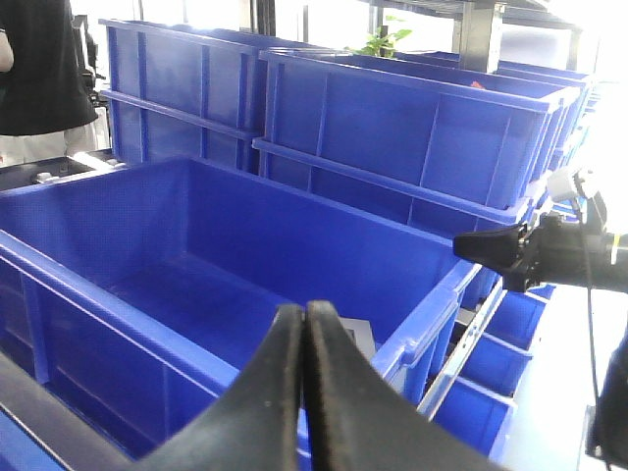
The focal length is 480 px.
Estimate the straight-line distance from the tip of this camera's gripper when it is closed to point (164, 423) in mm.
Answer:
324

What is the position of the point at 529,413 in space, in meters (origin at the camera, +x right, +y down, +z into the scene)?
(0.669, 0.590, 1.456)

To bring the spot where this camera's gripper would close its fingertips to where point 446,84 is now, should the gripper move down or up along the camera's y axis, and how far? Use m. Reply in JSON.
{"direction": "up", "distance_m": 0.209}

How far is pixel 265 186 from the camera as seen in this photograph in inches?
27.25

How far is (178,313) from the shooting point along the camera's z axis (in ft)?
2.168

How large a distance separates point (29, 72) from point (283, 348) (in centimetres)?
147.4

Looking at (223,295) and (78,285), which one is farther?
(223,295)

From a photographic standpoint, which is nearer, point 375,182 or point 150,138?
point 375,182

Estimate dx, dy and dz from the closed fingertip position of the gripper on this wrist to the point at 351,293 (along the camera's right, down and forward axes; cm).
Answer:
(6.4, 7.7, 53.9)

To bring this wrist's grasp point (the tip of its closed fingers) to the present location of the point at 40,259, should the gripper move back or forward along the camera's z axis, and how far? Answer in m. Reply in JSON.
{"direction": "forward", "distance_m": 0.322}

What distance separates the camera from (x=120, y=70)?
1.136 meters

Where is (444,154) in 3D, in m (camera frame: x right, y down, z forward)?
(0.205, -0.090, 0.710)

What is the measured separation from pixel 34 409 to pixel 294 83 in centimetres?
59.4

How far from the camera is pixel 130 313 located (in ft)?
1.255

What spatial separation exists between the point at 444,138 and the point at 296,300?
32.0 centimetres

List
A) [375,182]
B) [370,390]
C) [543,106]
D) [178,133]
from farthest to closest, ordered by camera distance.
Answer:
[178,133]
[375,182]
[543,106]
[370,390]

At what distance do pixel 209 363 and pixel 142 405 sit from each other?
11.3cm

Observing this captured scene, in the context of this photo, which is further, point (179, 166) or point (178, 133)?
point (178, 133)

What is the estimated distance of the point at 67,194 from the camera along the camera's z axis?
60.6 centimetres

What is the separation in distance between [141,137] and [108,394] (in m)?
0.816

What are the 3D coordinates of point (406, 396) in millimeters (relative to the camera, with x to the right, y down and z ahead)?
(98, 175, 469)

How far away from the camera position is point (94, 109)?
4.915ft

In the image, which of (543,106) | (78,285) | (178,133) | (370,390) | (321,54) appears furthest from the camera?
(178,133)

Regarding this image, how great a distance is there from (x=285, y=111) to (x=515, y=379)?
41.00 inches

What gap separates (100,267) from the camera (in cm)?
68.3

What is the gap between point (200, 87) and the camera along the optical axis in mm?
984

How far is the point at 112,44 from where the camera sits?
1.117 meters
